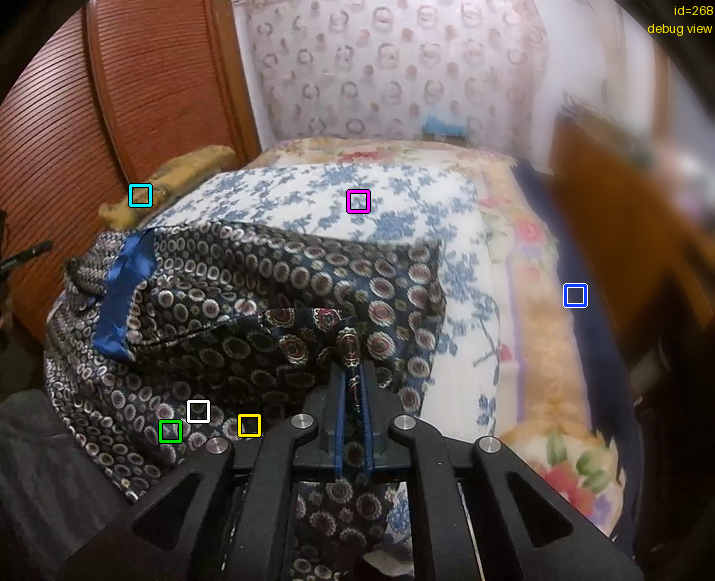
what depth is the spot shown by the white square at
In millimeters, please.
156 mm

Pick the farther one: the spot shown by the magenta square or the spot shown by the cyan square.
The spot shown by the cyan square

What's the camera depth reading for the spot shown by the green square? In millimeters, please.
142 mm

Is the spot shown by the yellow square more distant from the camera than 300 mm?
No

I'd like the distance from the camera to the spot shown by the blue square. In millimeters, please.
515 mm

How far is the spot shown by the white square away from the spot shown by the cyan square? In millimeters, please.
472 mm

